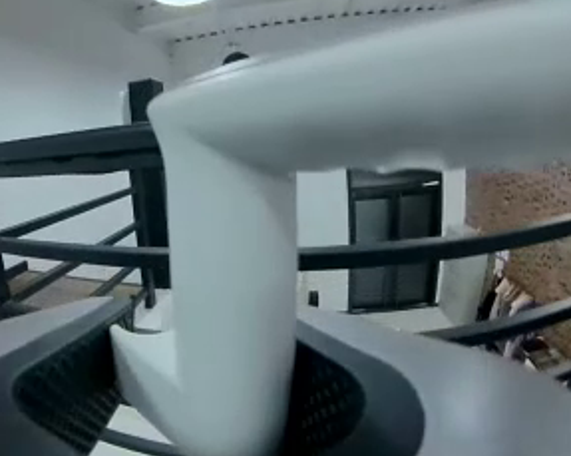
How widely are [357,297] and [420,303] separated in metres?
1.489

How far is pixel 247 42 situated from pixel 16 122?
4.506 metres

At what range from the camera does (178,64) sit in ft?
15.654

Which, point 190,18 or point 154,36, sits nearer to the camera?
point 190,18

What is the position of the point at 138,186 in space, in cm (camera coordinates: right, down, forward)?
(-69.7, -18.1, 131.8)

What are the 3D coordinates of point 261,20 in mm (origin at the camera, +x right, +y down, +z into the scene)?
(-243, -3624, 4569)

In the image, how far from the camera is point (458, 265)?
6.074 metres

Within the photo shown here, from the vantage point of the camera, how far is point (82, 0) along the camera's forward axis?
2063 mm

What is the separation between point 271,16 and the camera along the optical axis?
14.654 ft

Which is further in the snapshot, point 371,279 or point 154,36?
point 371,279

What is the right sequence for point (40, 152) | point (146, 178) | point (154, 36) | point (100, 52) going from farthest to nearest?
point (154, 36) → point (100, 52) → point (146, 178) → point (40, 152)

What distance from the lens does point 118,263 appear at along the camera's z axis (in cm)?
49.7

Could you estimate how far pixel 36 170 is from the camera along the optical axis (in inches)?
17.46

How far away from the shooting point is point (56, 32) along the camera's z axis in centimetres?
182.2

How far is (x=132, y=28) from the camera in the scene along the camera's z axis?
3.158 meters

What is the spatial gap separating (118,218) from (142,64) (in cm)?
230.4

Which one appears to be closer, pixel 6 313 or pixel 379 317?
pixel 6 313

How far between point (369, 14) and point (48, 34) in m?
5.421

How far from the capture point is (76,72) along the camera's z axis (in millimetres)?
2224

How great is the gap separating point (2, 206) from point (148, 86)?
1527mm

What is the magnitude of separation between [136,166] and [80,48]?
3.027 meters

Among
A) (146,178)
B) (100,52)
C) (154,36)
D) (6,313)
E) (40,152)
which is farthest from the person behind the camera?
(154,36)

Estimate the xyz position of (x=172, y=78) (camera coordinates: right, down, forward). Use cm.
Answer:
(-199.8, -271.1, 476.2)
